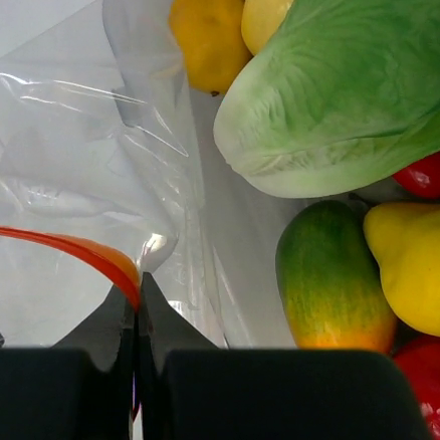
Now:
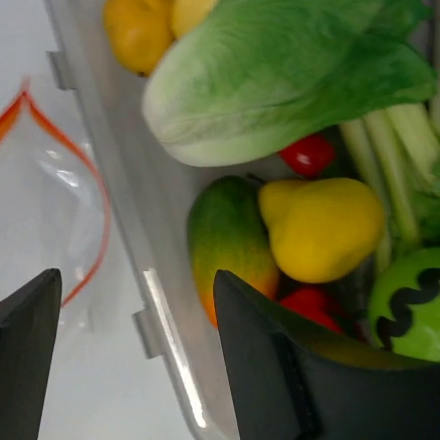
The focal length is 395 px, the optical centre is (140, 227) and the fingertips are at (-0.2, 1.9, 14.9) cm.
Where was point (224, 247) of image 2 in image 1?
[322, 291]
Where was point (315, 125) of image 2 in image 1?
[432, 147]
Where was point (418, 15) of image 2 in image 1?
out of view
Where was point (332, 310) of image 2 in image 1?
out of view
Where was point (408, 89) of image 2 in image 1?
out of view
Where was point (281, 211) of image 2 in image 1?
[394, 248]
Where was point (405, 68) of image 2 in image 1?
out of view
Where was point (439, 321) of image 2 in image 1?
out of view
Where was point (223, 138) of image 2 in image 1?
[310, 169]
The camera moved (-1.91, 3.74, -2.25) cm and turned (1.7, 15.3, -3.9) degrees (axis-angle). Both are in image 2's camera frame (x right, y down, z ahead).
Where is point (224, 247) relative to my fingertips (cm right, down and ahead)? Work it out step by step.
Same point in image 1: (322, 291)
Lens distortion: small
With the camera's turn undone = (322, 291) rotated by (-1.7, -15.3, 3.9) degrees = (202, 306)
Parallax in y = 306 - 247 = 59 px
Pixels from centre = 306 - 227 = 79 px
Depth = (focal length * move down - pixels from centre * move ahead) / parallax = (395 * 3.74 - 79 * (-2.25)) / 59 = (1477.3 - (-177.75)) / 59 = 1655.05 / 59 = 28.1 cm
Right of the camera = (x - centre x) * depth / focal length = (224 - 140) * 28.1 / 395 = 6.0 cm
Down from the camera = (y - centre y) * depth / focal length = (247 - 227) * 28.1 / 395 = 1.4 cm
From the fingertips = (right, down, depth) - fingertips = (6.0, 1.4, 28.1) - (-0.2, 1.9, 14.9) = (6.2, -0.5, 13.2) cm
Would the fingertips close on that exact spot? no
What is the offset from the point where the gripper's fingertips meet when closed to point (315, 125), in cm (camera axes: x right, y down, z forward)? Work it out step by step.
Same point in image 1: (432, 147)
Lens distortion: small
With the camera's turn undone = (432, 147) rotated by (-1.7, -15.3, 3.9) degrees = (296, 183)
Parallax in y = 183 - 125 = 58 px
Pixels from centre = 183 - 227 = -44 px
Depth = (focal length * move down - pixels from centre * move ahead) / parallax = (395 * 3.74 - (-44) * (-2.25)) / 58 = (1477.3 - 99) / 58 = 1378.3 / 58 = 23.8 cm
Right of the camera ~ 10.7 cm
Down from the camera ~ -6.2 cm
From the fingertips = (right, down, depth) - fingertips = (10.7, -6.2, 23.8) - (-0.2, 1.9, 14.9) = (10.9, -8.1, 8.9) cm
Would the fingertips close on that exact spot? no
